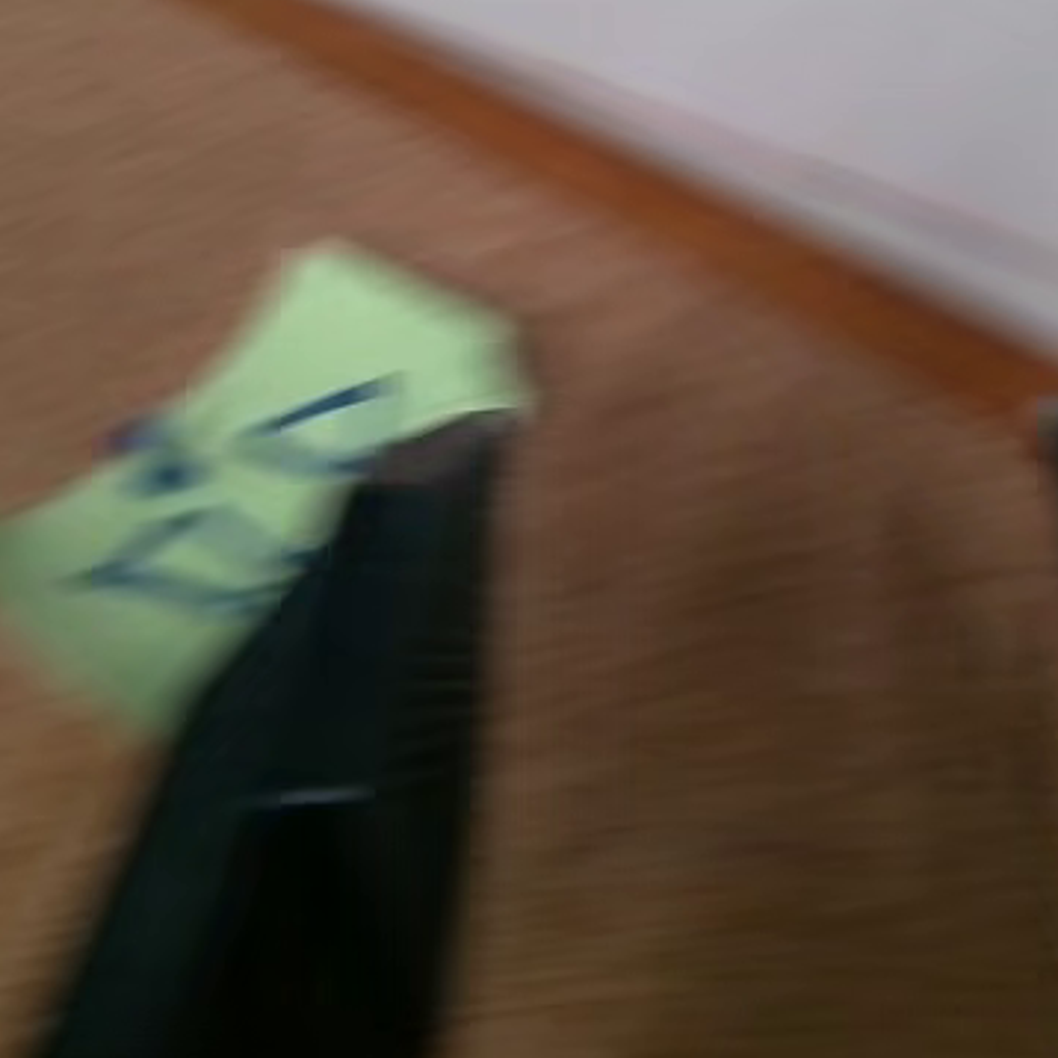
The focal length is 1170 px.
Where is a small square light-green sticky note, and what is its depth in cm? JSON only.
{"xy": [131, 580], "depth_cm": 16.4}
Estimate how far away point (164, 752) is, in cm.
6.6
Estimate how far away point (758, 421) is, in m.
0.177
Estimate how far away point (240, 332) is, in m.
0.195
